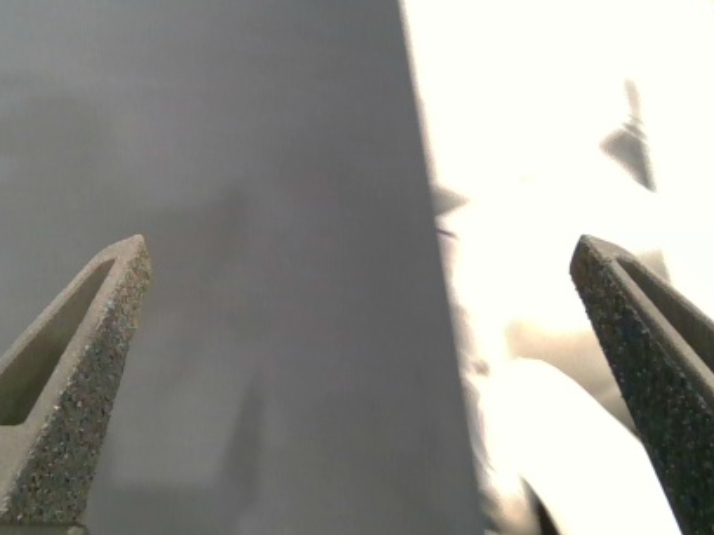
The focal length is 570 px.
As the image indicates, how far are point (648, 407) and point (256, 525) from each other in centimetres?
24.9

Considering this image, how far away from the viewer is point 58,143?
0.955ft

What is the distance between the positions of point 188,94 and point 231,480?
223mm

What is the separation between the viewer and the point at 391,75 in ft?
1.315

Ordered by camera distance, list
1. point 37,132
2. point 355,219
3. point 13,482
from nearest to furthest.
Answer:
point 13,482, point 37,132, point 355,219

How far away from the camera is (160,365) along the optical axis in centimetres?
29.0

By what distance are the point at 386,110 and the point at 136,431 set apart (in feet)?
0.851

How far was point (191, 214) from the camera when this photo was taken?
0.317 m

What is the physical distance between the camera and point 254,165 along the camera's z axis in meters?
0.340

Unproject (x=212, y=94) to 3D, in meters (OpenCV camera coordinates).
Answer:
(-0.088, -0.105, 0.339)

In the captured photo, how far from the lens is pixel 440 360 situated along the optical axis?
1.205ft

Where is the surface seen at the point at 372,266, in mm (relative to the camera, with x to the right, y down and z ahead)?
(9, 0, 360)

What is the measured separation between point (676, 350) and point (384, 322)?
26.5 cm

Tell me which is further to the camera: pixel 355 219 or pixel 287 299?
pixel 355 219

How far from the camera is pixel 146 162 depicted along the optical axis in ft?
1.021

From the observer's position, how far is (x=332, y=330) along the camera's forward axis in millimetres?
339

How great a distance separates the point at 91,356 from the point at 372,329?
10.60 inches

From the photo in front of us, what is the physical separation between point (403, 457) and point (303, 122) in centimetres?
21.8

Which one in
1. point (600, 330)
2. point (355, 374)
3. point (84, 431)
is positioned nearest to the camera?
point (84, 431)

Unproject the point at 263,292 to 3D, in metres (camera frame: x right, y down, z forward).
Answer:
(-0.055, 0.015, 0.326)

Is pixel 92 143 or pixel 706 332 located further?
pixel 92 143

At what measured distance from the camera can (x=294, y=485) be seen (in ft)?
1.016

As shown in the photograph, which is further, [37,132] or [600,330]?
[37,132]
